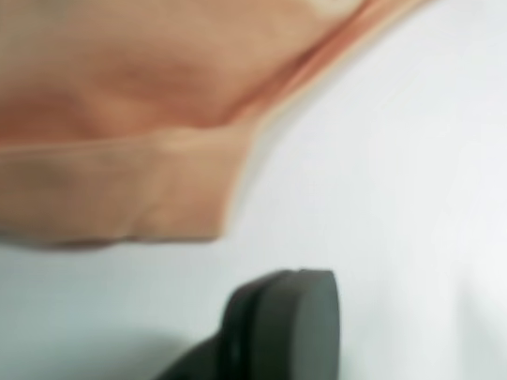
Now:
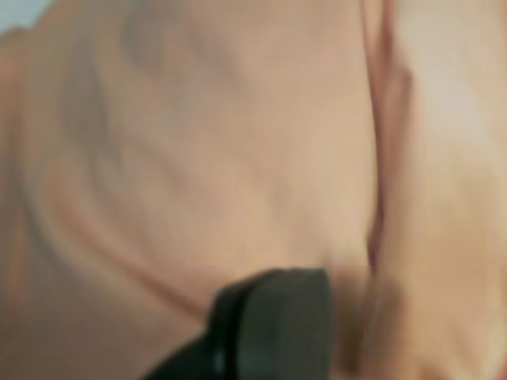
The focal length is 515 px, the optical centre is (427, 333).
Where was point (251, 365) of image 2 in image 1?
on the gripper
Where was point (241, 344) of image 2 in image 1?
on the gripper
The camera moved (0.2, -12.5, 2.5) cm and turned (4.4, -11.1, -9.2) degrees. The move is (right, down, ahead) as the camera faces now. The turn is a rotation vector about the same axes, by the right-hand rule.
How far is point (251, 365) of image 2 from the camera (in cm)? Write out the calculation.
In image 1: it moves with the camera, so can't triangulate
Depth ≈ 8.3 cm
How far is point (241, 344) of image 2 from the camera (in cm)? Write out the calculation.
In image 1: it moves with the camera, so can't triangulate
Depth ≈ 8.3 cm
